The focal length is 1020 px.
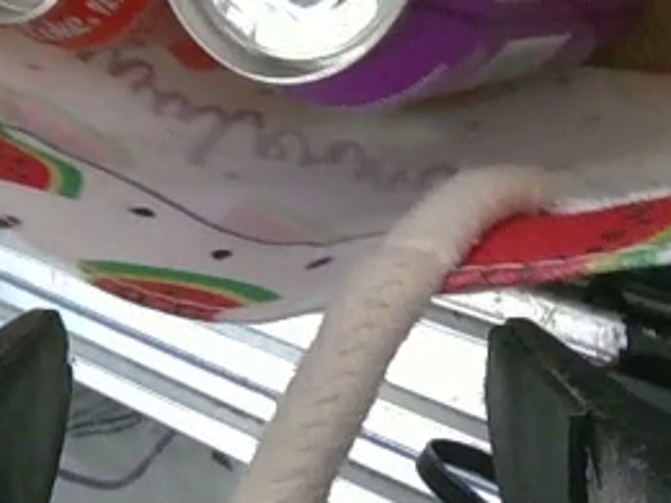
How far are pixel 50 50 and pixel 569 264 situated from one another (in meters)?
0.131

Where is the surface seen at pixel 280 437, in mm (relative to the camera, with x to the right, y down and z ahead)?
(-6, 19, 106)

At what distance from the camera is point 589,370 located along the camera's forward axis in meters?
0.117

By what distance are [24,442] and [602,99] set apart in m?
0.150

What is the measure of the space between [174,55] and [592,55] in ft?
0.326

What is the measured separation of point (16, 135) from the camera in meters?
0.179

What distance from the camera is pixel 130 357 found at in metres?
0.366

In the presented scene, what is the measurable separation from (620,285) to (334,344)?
0.569ft

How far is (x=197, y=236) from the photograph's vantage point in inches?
6.42

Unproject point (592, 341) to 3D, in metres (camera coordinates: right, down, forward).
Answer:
(0.066, 0.023, 0.265)

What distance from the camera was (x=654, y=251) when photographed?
0.108 meters

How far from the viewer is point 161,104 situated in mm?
201

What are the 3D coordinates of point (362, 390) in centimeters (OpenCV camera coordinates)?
(0.3, 1.5, 10.9)

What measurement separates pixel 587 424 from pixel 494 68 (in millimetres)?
94

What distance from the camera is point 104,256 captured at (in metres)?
0.153

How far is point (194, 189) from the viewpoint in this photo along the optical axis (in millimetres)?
178

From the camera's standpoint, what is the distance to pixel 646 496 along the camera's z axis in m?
0.086
